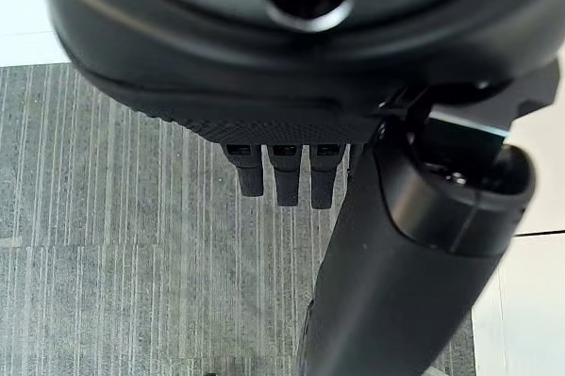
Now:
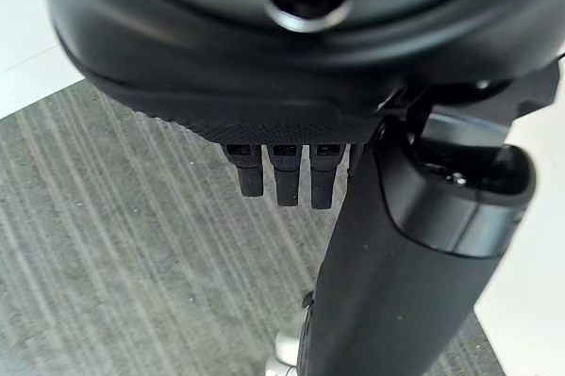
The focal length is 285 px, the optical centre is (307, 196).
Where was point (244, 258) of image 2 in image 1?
[287, 260]
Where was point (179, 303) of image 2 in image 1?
[217, 273]
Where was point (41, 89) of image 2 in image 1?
hidden
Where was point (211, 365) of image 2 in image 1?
[218, 340]
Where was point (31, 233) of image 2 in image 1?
[128, 160]
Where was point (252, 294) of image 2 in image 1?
[280, 295]
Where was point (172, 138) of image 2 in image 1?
hidden
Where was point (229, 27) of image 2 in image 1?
on the gripper
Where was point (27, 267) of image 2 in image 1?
[111, 186]
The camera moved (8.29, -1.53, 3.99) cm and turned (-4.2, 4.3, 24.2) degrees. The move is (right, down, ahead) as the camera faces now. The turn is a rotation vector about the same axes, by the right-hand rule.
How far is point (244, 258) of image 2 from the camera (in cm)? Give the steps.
Same point in image 1: (287, 260)
Lens distortion: small
Corrected for the turn = (287, 260) rotated by (4.2, -4.3, -24.2) degrees = (290, 246)
Shift in x = 290 - 244 = 46 px
Pixels from centre = 290 - 307 = -17 px
Depth = (focal length × move right - pixels from centre × move ahead) / shift = (285 × 8.29 - (-17) × 3.99) / 46 = (2362.65 - (-67.83)) / 46 = 2430.48 / 46 = 52.8 cm
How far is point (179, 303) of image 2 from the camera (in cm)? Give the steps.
Same point in image 1: (217, 273)
Lens distortion: small
Corrected for the turn = (217, 273) rotated by (4.2, -4.3, -24.2) degrees = (231, 287)
Shift in x = 231 - 179 = 52 px
Pixels from centre = 231 - 307 = -76 px
Depth = (focal length × move right - pixels from centre × move ahead) / shift = (285 × 8.29 - (-76) × 3.99) / 52 = (2362.65 - (-303.24)) / 52 = 2665.89 / 52 = 51.3 cm
